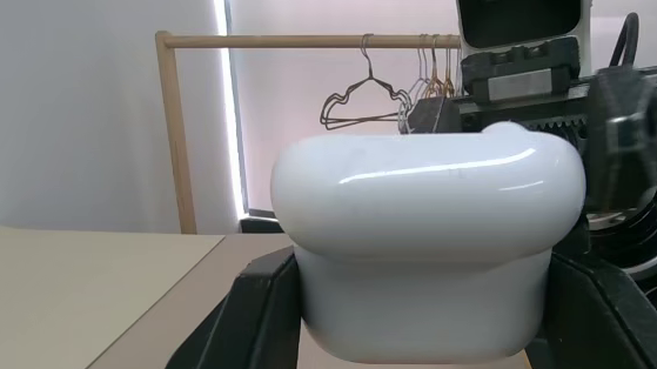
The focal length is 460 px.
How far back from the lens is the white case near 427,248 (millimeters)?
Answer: 78 mm.
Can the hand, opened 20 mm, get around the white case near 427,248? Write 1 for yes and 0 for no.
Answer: 0
